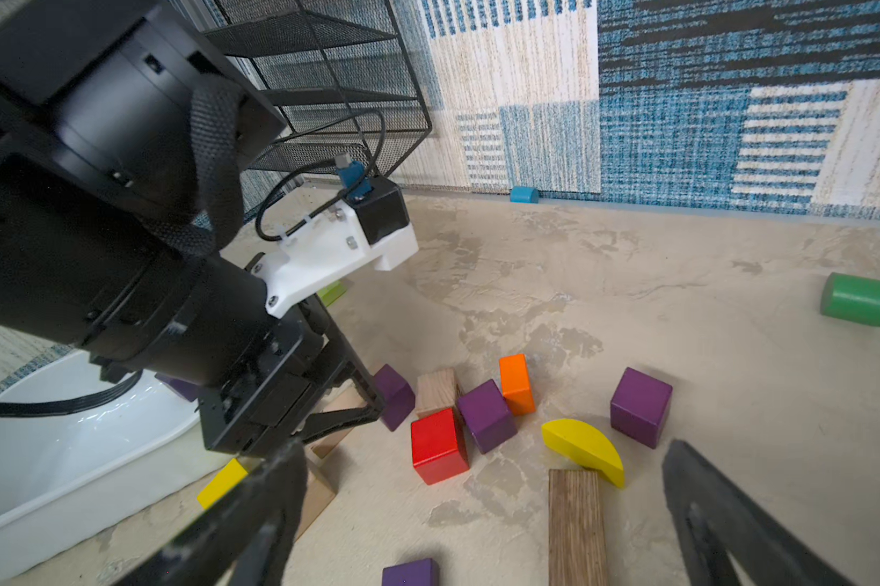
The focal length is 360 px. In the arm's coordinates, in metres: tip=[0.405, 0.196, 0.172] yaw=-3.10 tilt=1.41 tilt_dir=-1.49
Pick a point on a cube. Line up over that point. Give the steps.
Cube: pixel (640, 399)
Going straight down, the gripper lands: below the picture
Gap right in the picture: about 0.069 m
Gap up in the picture: about 0.089 m
Picture right, in the arm's axes = (cos(yaw), sin(yaw)) = (cos(-3.10), sin(-3.10)) = (-0.999, -0.042)
Picture up, in the arm's axes = (-sin(yaw), cos(yaw)) = (0.042, -0.999)
Move = gap right * picture right + gap up * picture up = 0.069 * (-0.999, -0.042) + 0.089 * (0.042, -0.999) = (-0.065, -0.092) m
Target = tip + move = (0.405, 0.196) + (-0.065, -0.092) = (0.340, 0.104) m
Distance to move = sqrt((-0.065)^2 + (-0.092)^2) = 0.113 m
Lined up before moving (within 0.02 m)? 0.113 >= 0.02, so no
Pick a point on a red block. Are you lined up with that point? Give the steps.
Red block: pixel (436, 434)
Going straight down, the gripper lands: below the picture
Gap right in the picture: about -0.065 m
Gap up in the picture: about 0.085 m
Picture right, in the arm's axes = (cos(yaw), sin(yaw)) = (cos(-3.10), sin(-3.10)) = (-0.999, -0.042)
Picture up, in the arm's axes = (-sin(yaw), cos(yaw)) = (0.042, -0.999)
Move = gap right * picture right + gap up * picture up = -0.065 * (-0.999, -0.042) + 0.085 * (0.042, -0.999) = (0.069, -0.082) m
Target = tip + move = (0.405, 0.196) + (0.069, -0.082) = (0.474, 0.114) m
Distance to move = sqrt(0.069^2 + (-0.082)^2) = 0.107 m
Lined up (within 0.02 m)? 0.107 >= 0.02, so no
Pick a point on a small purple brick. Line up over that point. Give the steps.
Small purple brick: pixel (483, 408)
Going straight down, the gripper lands: below the picture
Gap right in the picture: about -0.032 m
Gap up in the picture: about 0.098 m
Picture right, in the arm's axes = (cos(yaw), sin(yaw)) = (cos(-3.10), sin(-3.10)) = (-0.999, -0.042)
Picture up, in the arm's axes = (-sin(yaw), cos(yaw)) = (0.042, -0.999)
Move = gap right * picture right + gap up * picture up = -0.032 * (-0.999, -0.042) + 0.098 * (0.042, -0.999) = (0.036, -0.097) m
Target = tip + move = (0.405, 0.196) + (0.036, -0.097) = (0.441, 0.099) m
Distance to move = sqrt(0.036^2 + (-0.097)^2) = 0.103 m
Lined up before moving (within 0.02 m)? 0.103 >= 0.02, so no
